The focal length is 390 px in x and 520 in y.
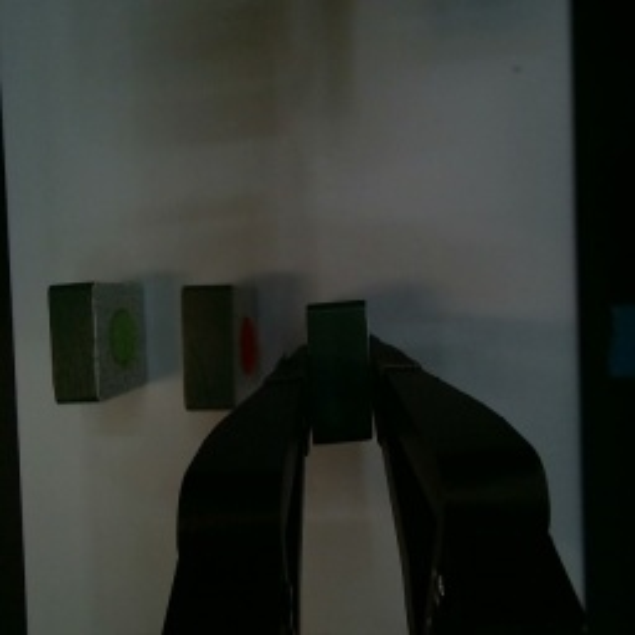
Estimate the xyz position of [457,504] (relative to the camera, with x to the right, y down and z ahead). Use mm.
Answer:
(25, 26, 71)

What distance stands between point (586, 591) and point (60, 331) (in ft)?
0.806

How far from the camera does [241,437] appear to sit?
85 mm

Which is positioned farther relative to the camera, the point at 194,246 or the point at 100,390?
the point at 194,246

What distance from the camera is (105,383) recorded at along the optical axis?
0.168 meters

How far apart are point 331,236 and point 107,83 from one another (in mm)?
127

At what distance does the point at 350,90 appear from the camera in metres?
0.179

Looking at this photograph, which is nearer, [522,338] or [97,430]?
[522,338]

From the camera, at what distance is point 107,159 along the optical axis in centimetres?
19.2

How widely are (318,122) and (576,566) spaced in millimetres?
191

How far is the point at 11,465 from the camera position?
0.658 feet

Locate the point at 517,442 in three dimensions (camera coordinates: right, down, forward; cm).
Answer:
(3.9, 1.8, 7.6)

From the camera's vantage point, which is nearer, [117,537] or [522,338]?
[522,338]

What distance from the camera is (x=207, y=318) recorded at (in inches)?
6.06

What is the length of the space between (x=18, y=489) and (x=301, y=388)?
0.610ft

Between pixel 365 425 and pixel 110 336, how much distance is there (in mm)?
119

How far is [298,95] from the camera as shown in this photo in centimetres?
18.2

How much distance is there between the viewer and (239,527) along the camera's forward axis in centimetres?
7.0

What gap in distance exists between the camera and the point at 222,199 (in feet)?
0.612

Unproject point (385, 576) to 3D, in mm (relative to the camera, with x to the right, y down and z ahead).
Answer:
(31, 91, 181)

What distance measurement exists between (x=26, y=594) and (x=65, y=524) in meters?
0.036
